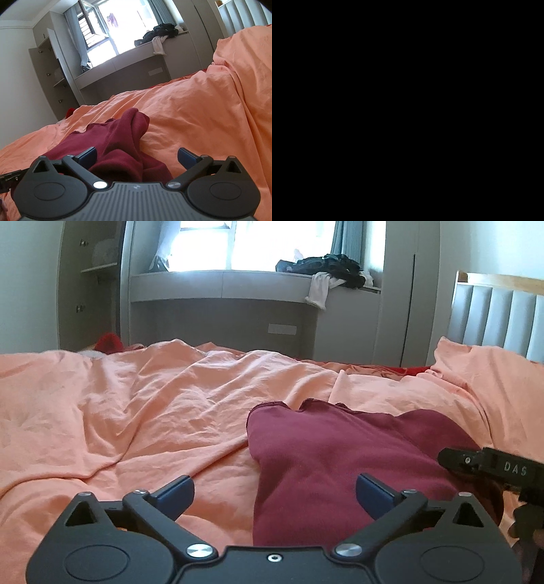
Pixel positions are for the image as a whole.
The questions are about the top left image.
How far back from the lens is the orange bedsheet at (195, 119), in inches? ~9.5 inches
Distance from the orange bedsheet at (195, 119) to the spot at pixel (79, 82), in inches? ~78.2 inches
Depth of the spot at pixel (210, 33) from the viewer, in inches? ~49.1 inches
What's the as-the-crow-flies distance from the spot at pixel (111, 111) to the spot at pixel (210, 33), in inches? ~70.1 inches
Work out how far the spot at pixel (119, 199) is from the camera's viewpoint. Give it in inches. ~2.0 inches
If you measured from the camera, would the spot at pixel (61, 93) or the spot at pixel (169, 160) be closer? the spot at pixel (169, 160)
